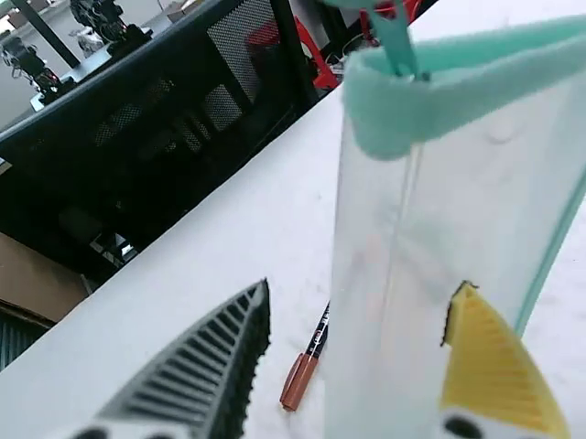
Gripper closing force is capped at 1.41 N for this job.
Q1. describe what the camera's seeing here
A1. A clear pouch with mint-green edging is held up close over a white table with a marker on it, with gripper fingers at the bottom and robotic equipment in the background.

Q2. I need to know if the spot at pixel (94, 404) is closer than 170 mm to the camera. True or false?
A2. False.

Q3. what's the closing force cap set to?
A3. The closing force cap is 1.41 N.

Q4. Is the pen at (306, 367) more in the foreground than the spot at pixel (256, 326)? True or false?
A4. False.

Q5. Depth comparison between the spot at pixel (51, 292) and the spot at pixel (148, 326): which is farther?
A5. spot at pixel (51, 292)

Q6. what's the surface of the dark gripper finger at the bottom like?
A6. Ridged, with parallel ribs

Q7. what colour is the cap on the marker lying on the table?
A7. The marker's cap is reddish-brown.

